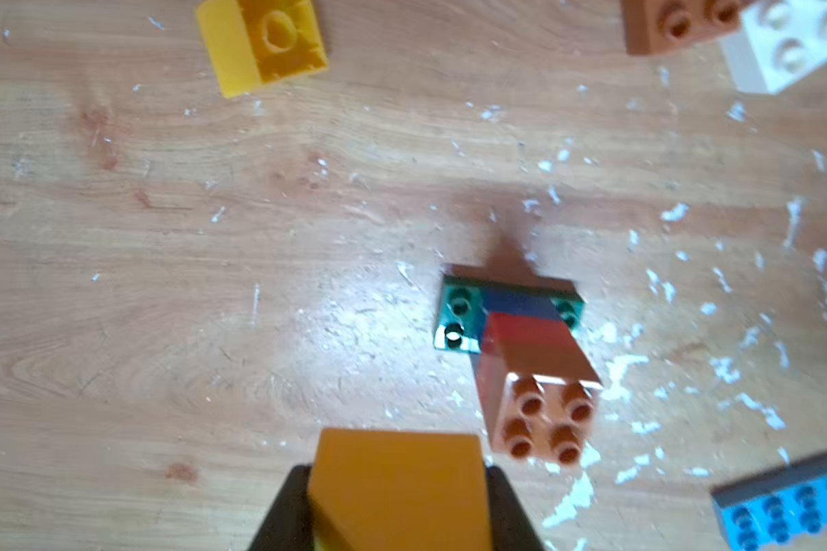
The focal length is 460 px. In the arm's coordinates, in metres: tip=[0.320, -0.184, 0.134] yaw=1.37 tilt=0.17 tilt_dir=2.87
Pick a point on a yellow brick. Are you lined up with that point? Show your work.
Yellow brick: pixel (257, 23)
Going straight down, the gripper lands at: (391, 487)
Error right in the image ≈ -0.045 m
Error up in the image ≈ 0.093 m
Image right, in the arm's axes = (cos(yaw), sin(yaw)) = (cos(1.37), sin(1.37)) = (0.199, 0.980)
Image up, in the arm's axes = (-sin(yaw), cos(yaw)) = (-0.980, 0.199)
Move = error right × image right + error up × image up = -0.045 × (0.199, 0.980) + 0.093 × (-0.980, 0.199) = (-0.100, -0.026) m
Target = tip + move = (0.320, -0.184) + (-0.100, -0.026) = (0.220, -0.210) m
Distance to move = √((-0.100)² + (-0.026)²) = 0.103 m
Lined up (within 0.02 m)? 0.103 ≥ 0.02, so no
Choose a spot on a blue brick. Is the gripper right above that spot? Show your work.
Blue brick: pixel (784, 504)
Going straight down, the gripper lands at: (391, 487)
Error right in the image ≈ 0.202 m
Error up in the image ≈ -0.122 m
Image right, in the arm's axes = (cos(yaw), sin(yaw)) = (cos(1.37), sin(1.37)) = (0.199, 0.980)
Image up, in the arm's axes = (-sin(yaw), cos(yaw)) = (-0.980, 0.199)
Move = error right × image right + error up × image up = 0.202 × (0.199, 0.980) + (-0.122) × (-0.980, 0.199) = (0.160, 0.174) m
Target = tip + move = (0.320, -0.184) + (0.160, 0.174) = (0.480, -0.010) m
Distance to move = √(0.160² + 0.174²) = 0.236 m
Lined up (within 0.02 m)? 0.236 ≥ 0.02, so no
